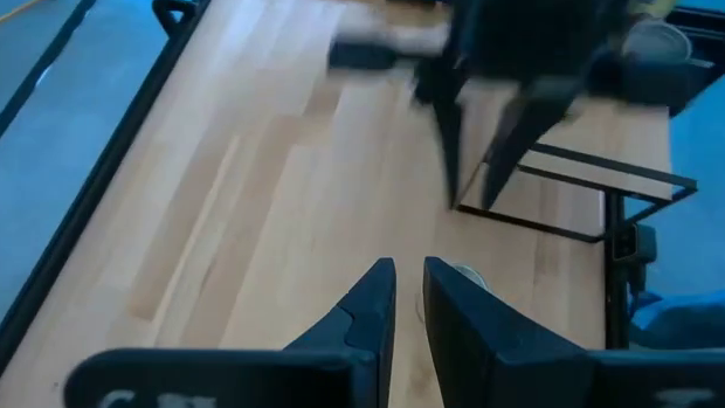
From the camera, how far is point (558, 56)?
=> 14.9 centimeters.
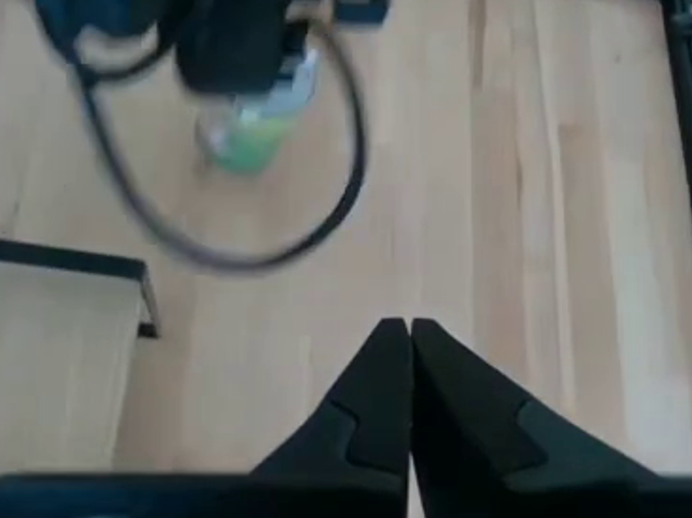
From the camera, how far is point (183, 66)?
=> 28.1 centimeters.
